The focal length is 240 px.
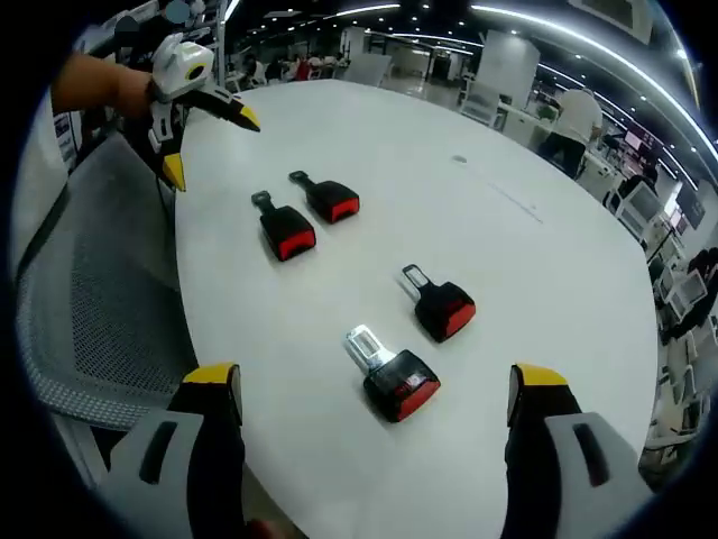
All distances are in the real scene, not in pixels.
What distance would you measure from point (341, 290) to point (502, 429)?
0.731 ft

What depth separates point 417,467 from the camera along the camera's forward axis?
0.467ft

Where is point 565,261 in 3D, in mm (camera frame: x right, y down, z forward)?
(390, -17, 344)

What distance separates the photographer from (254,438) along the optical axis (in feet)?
0.472

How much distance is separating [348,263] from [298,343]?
0.110 meters

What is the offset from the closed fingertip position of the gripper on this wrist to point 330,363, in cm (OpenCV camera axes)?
(-3.5, 2.1, 7.4)

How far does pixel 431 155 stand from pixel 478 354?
1.591ft

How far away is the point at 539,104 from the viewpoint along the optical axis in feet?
5.127

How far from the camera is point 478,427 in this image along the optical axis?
0.543 ft

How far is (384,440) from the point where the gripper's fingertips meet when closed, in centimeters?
8.5

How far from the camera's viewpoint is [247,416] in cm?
15.6

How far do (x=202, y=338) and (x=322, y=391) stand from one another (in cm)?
13.3

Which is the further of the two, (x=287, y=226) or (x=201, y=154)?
(x=201, y=154)

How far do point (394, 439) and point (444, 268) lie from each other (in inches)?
8.05

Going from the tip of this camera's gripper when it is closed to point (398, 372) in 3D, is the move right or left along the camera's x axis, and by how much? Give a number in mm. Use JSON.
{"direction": "right", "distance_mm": 22}

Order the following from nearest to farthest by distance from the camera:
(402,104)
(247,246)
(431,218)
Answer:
(247,246), (431,218), (402,104)

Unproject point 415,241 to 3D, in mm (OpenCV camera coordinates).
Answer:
(67, -37, 313)

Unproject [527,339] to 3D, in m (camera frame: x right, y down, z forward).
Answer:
(0.194, 0.084, 0.229)

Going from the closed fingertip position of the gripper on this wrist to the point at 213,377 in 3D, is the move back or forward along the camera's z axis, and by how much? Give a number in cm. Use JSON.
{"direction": "back", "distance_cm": 4.7}

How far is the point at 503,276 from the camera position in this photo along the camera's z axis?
290 mm

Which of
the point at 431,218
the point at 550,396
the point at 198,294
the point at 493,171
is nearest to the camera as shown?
the point at 550,396

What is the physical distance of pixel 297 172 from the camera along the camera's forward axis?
385mm

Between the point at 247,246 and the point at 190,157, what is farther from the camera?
the point at 190,157

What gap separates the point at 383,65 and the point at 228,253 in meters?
2.636

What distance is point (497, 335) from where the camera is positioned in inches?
9.12

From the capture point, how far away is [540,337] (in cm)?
23.2

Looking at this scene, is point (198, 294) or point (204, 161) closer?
point (198, 294)
